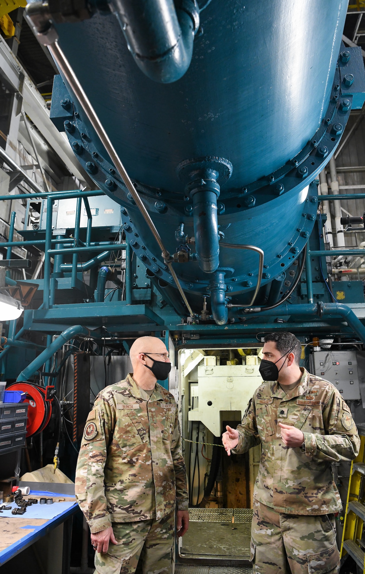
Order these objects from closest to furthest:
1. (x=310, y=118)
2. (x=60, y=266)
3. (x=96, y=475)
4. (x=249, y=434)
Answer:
(x=310, y=118), (x=96, y=475), (x=249, y=434), (x=60, y=266)

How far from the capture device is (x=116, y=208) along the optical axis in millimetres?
5684

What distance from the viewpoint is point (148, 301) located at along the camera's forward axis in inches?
175

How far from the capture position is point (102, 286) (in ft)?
16.1

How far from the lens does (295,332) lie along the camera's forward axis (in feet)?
14.8

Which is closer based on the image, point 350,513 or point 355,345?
point 350,513

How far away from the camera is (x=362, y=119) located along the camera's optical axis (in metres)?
10.3

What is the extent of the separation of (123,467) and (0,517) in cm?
135

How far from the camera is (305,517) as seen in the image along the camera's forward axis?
7.57ft

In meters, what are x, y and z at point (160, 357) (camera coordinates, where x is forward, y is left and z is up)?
(2.64, 0.16, -0.49)

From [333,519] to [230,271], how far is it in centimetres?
172

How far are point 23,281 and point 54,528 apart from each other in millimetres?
2525

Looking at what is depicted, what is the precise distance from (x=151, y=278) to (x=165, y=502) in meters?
1.77

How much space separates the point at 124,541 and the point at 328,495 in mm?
1278

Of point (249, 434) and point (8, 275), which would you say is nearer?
point (249, 434)

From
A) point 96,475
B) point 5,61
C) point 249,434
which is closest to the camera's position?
point 96,475

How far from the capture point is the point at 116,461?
236cm

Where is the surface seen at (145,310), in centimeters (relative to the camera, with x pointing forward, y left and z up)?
(377, 37, -24)

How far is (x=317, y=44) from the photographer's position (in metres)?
1.21

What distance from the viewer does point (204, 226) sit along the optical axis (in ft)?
4.94

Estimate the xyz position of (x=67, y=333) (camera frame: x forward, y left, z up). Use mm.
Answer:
(3873, 1185, -481)

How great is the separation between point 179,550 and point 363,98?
5.28 m

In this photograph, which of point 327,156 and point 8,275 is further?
point 8,275
